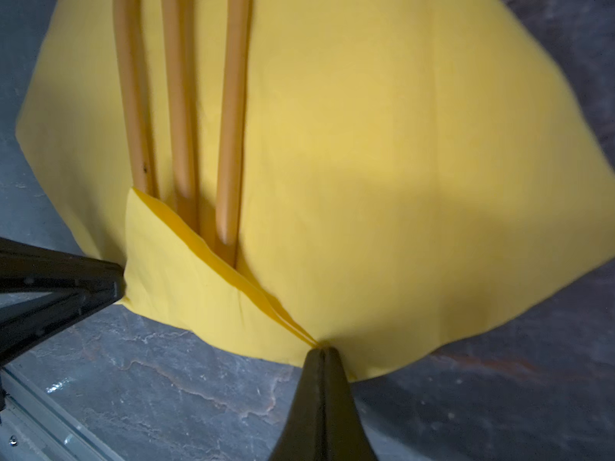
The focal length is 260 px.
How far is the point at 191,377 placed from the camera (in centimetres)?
13.9

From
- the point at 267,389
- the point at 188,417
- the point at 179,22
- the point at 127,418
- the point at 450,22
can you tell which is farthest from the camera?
the point at 127,418

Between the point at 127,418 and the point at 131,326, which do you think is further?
the point at 127,418

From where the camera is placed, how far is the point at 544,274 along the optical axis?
0.208 ft

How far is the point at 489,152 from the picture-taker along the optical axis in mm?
61

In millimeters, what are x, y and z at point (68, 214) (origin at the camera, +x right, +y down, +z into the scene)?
(-135, -9, 155)

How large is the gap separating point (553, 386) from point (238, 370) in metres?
0.115

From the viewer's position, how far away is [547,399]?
0.070 m

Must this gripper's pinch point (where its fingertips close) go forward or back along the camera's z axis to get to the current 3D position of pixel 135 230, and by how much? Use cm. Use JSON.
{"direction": "forward", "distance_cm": 2.3}

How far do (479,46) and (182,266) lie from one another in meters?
0.119

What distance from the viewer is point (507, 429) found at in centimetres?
7.7

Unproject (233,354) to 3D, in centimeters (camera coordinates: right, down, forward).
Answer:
(-3.3, 5.3, 12.2)

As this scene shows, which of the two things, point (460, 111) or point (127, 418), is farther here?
point (127, 418)

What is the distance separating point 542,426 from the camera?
72 mm

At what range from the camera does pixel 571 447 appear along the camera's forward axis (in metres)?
0.070

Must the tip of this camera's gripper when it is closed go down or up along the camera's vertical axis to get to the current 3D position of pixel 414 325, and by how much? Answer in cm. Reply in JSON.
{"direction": "up", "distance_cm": 1.9}

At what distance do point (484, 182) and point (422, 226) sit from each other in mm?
18

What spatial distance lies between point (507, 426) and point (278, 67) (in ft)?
0.407

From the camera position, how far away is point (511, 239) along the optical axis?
0.064m

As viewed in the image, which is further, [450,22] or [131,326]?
[131,326]

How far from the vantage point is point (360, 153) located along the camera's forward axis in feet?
0.237

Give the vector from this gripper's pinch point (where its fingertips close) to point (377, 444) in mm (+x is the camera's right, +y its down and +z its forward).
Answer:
(21, 28, 2)

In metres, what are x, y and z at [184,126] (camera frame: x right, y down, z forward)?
(-0.046, -0.037, 0.099)

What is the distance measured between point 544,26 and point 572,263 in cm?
5.4

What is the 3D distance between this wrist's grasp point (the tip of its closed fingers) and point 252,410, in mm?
52

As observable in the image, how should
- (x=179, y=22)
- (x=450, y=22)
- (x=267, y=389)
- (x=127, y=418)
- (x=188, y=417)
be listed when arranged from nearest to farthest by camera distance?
1. (x=450, y=22)
2. (x=179, y=22)
3. (x=267, y=389)
4. (x=188, y=417)
5. (x=127, y=418)
